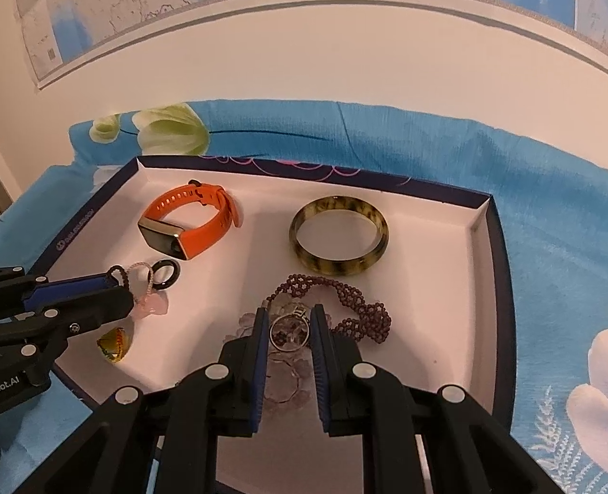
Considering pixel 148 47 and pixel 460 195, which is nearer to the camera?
pixel 460 195

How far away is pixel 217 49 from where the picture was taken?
0.753 ft

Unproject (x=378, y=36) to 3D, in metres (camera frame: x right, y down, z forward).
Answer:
(0.062, -0.166, 0.183)

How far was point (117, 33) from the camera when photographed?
0.229 metres

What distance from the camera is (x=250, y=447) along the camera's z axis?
0.106 m

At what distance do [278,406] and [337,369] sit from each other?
0.055 meters

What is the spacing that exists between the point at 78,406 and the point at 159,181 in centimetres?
20.0

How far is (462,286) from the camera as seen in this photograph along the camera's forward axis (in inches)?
5.96

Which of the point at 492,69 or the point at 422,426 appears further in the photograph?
the point at 492,69

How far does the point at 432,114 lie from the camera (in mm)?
212

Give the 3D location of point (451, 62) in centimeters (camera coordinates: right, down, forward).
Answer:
(11.9, -14.4, 17.6)

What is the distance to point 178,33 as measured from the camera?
0.729 feet

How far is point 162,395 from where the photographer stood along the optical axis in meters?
0.071

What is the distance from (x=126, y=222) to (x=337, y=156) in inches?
7.44

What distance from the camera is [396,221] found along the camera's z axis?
7.29 inches

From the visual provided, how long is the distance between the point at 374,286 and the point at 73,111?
0.534 metres

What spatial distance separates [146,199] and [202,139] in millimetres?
97

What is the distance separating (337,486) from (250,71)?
311 millimetres

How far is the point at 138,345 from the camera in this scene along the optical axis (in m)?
0.142

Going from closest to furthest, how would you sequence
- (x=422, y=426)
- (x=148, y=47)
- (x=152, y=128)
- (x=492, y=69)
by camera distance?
(x=422, y=426), (x=492, y=69), (x=148, y=47), (x=152, y=128)

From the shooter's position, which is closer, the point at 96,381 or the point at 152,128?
the point at 96,381

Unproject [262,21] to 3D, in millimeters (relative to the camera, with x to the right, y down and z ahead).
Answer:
(-33, -197, 199)

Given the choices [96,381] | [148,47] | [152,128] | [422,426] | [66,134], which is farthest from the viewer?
[66,134]
